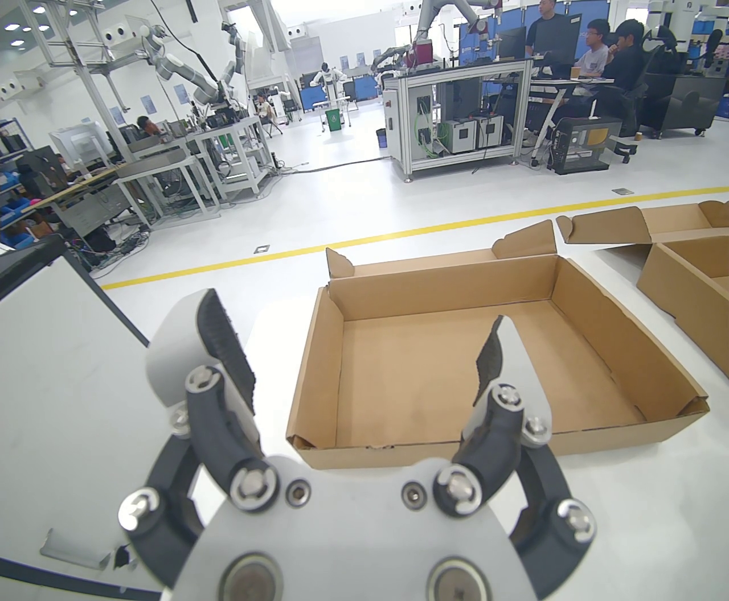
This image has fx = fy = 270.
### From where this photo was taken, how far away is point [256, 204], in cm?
321.9 centimetres or so.

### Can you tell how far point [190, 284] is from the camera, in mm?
Its depth is about 2101 millimetres.

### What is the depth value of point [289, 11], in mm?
I'd estimate 4641 millimetres.

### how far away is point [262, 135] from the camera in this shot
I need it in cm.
Somewhere near 383.9 centimetres.

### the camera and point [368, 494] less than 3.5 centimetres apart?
no

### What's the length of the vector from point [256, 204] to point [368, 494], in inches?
Looks like 141.5 inches.

